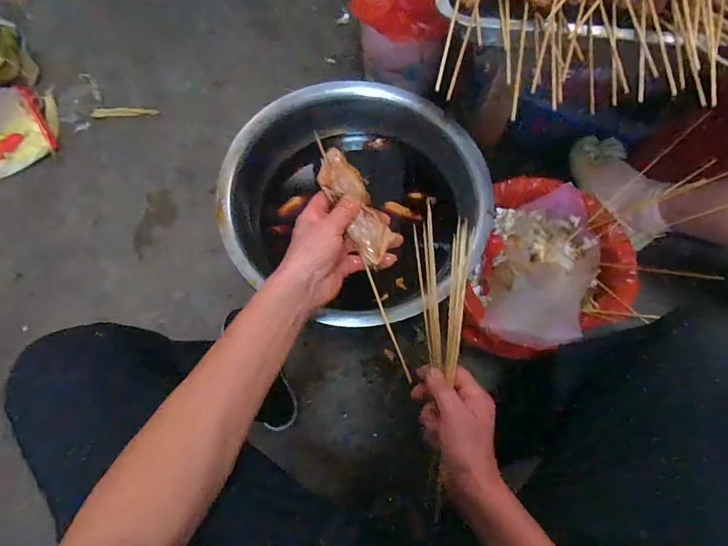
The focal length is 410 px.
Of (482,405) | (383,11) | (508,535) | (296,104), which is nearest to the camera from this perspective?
(508,535)

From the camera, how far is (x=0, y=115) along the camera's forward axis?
0.929 metres

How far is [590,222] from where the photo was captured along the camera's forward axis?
615 mm

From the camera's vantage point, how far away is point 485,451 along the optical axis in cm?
37.2

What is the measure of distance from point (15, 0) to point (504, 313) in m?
1.272

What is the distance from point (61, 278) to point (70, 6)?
2.122ft

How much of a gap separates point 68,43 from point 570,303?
1.239 metres

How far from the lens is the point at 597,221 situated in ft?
2.005

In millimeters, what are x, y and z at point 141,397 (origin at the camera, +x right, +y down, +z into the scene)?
(-207, 116, 382)

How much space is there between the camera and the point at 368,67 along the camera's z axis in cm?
93.2

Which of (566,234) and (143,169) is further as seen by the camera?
(143,169)

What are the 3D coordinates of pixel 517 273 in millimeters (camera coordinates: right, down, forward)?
(225, 0, 605)

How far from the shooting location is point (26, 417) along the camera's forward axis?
315 millimetres

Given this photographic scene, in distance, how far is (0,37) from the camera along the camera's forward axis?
0.931 meters

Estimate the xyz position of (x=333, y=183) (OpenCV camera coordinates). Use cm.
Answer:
(-3.4, -9.8, 44.9)

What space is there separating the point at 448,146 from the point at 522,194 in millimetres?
153

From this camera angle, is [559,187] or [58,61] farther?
[58,61]

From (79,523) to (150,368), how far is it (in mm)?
146

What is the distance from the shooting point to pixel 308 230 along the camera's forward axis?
409 mm

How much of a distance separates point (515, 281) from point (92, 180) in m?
0.927

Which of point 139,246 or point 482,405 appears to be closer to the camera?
point 482,405

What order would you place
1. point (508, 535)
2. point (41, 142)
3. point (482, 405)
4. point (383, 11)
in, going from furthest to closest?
point (41, 142)
point (383, 11)
point (482, 405)
point (508, 535)

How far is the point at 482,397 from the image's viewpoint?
0.405 m
